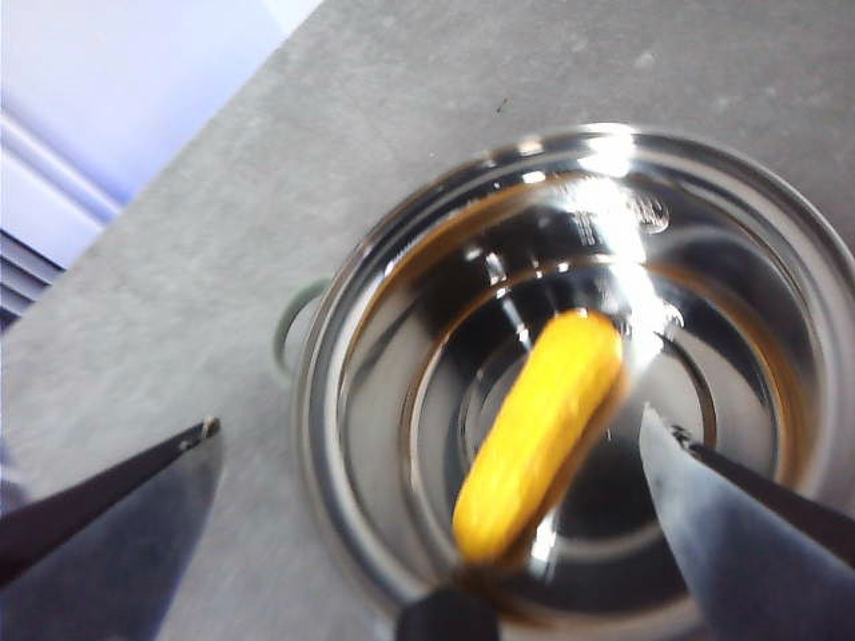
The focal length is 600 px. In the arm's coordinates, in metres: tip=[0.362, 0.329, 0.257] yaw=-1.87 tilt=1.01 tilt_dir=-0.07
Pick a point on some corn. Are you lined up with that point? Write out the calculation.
Corn: pixel (571, 370)
Where the gripper would land if lowered vertically: (582, 607)
Offset right in the picture: about 0.019 m
Offset up in the picture: about 0.090 m
Picture right, in the arm's axes = (cos(yaw), sin(yaw)) = (cos(-1.87), sin(-1.87)) = (-0.295, -0.956)
Picture up, in the arm's axes = (-sin(yaw), cos(yaw)) = (0.956, -0.295)
Move = offset right * picture right + offset up * picture up = 0.019 * (-0.295, -0.956) + 0.090 * (0.956, -0.295) = (0.080, -0.045) m
Target = tip + move = (0.362, 0.329) + (0.080, -0.045) = (0.442, 0.284) m
Distance to move = sqrt(0.080^2 + (-0.045)^2) = 0.092 m
Lined up (within 0.02 m)? 0.092 >= 0.02, so no
